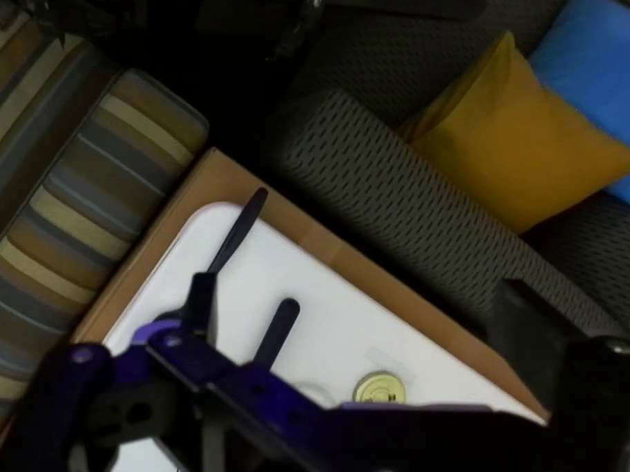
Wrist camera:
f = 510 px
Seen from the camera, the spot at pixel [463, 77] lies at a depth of 78.4 centimeters.
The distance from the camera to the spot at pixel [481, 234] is 70.1 centimeters.
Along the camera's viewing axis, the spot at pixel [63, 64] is 72.8 centimeters out.
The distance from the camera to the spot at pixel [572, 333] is 13.4 centimeters.
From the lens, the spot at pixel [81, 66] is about 73.7 centimeters away.
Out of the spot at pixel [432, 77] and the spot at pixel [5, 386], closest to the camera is the spot at pixel [5, 386].
